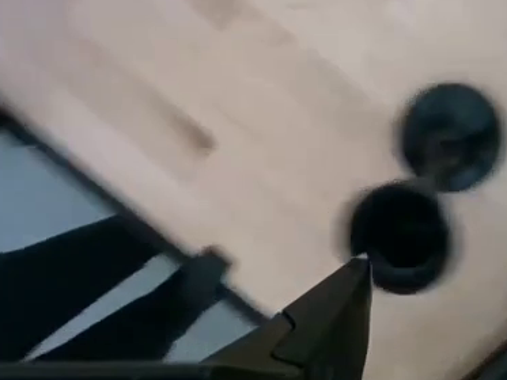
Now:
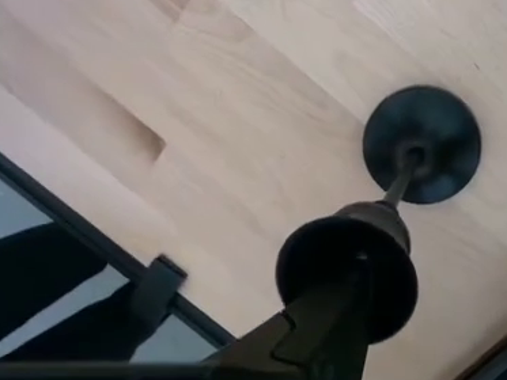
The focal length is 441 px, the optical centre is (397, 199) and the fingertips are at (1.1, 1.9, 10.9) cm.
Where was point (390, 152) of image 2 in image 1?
[422, 145]
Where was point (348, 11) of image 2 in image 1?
[381, 15]
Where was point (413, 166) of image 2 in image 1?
[444, 157]
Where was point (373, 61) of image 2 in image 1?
[404, 61]
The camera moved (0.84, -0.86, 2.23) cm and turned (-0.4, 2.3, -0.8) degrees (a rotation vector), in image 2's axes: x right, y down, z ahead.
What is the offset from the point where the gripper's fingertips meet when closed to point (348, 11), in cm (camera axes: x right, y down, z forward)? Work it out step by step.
Same point in image 1: (381, 15)
Lens distortion: small
Corrected for the turn = (381, 15) rotated by (0.4, -2.3, 0.8) degrees = (366, 11)
Shift in x = 366 - 348 = 18 px
Pixels from centre = 366 - 397 = -31 px
Depth = (focal length * move right - pixels from centre * move ahead) / shift = (441 * 0.84 - (-31) * 2.23) / 18 = (370.44 - (-69.13)) / 18 = 439.57 / 18 = 24.4 cm
Right of the camera = (x - centre x) * depth / focal length = (348 - 397) * 24.4 / 441 = -2.7 cm
Down from the camera = (y - centre y) * depth / focal length = (11 - 199) * 24.4 / 441 = -10.4 cm
Offset = (right, down, depth) - fingertips = (-2.7, -10.4, 24.4) - (1.1, 1.9, 10.9) = (-3.8, -12.3, 13.5) cm
Would closing now pinch that exact spot? no
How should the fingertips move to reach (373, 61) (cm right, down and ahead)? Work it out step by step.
Same point in image 1: (404, 61)
Lens distortion: small
Corrected for the turn = (404, 61) rotated by (0.4, -2.3, 0.8) degrees = (388, 58)
Shift in x = 388 - 373 = 15 px
Pixels from centre = 388 - 397 = -9 px
Depth = (focal length * move right - pixels from centre * move ahead) / shift = (441 * 0.84 - (-9) * 2.23) / 15 = (370.44 - (-20.07)) / 15 = 390.51 / 15 = 26.0 cm
Right of the camera = (x - centre x) * depth / focal length = (373 - 397) * 26.0 / 441 = -1.4 cm
Down from the camera = (y - centre y) * depth / focal length = (61 - 199) * 26.0 / 441 = -8.1 cm
Offset = (right, down, depth) - fingertips = (-1.4, -8.1, 26.0) - (1.1, 1.9, 10.9) = (-2.5, -10.0, 15.1) cm
Would closing now pinch that exact spot? no
